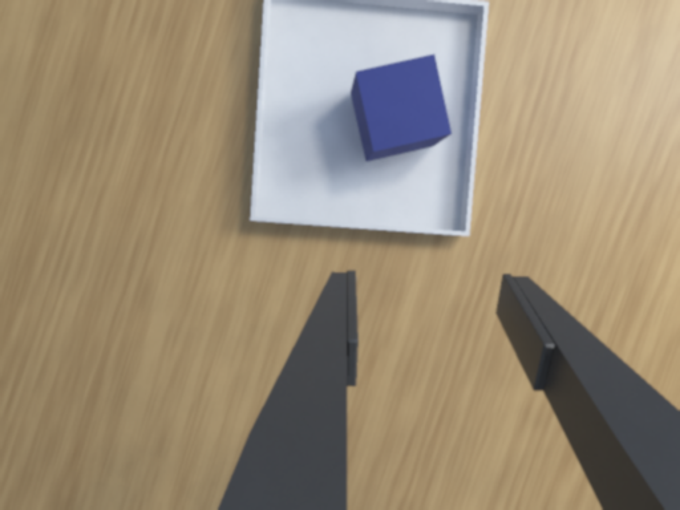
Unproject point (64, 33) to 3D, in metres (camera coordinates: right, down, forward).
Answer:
(-0.142, -0.114, 0.264)

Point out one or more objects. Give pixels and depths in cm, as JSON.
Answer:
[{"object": "block", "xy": [400, 108], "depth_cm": 23.4}, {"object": "tray", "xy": [323, 122], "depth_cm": 26.9}]

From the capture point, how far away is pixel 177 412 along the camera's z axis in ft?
0.908

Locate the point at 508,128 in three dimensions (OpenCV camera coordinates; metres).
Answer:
(0.091, -0.069, 0.277)

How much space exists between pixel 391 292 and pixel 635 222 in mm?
141

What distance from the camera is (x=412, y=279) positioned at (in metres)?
0.279

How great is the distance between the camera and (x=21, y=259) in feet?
0.882

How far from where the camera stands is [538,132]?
0.912 feet

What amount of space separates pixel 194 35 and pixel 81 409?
0.207 metres

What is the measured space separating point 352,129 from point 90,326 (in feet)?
0.569

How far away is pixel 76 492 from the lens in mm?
277

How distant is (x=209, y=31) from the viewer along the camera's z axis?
0.267m

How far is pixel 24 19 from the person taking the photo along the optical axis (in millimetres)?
263

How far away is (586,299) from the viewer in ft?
0.933

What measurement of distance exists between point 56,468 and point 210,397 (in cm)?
9.0
